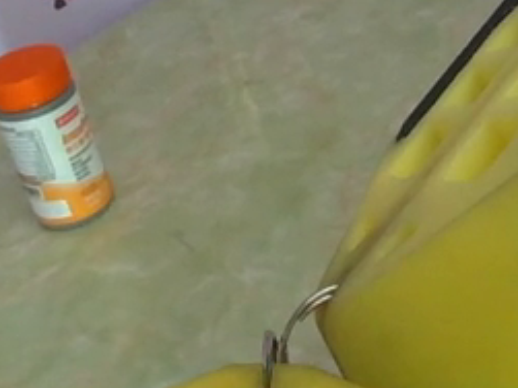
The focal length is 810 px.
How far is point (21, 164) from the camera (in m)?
0.499
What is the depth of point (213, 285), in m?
0.442
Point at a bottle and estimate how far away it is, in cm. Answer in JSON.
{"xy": [31, 89], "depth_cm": 47.2}
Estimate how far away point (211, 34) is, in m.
0.745
